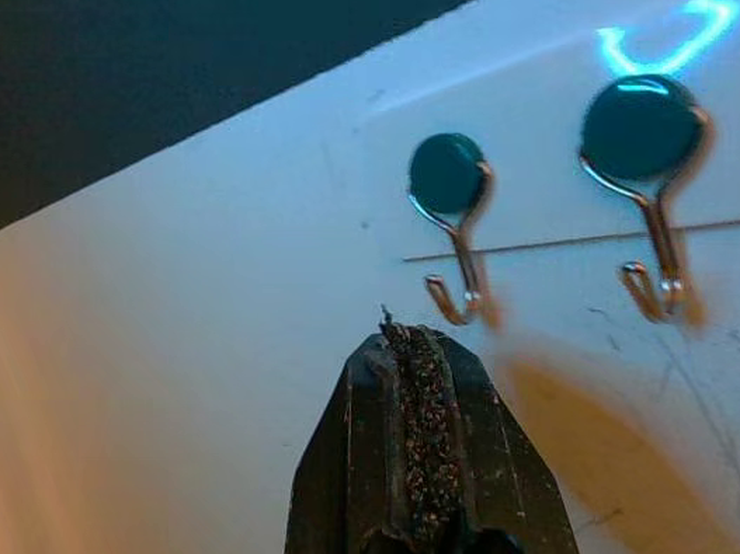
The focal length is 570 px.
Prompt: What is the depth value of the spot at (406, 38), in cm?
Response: 13.5 centimeters

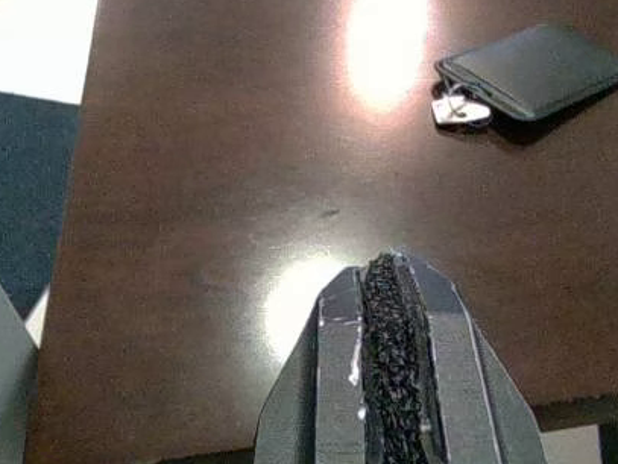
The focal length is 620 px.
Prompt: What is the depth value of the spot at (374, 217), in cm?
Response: 28.0 centimeters

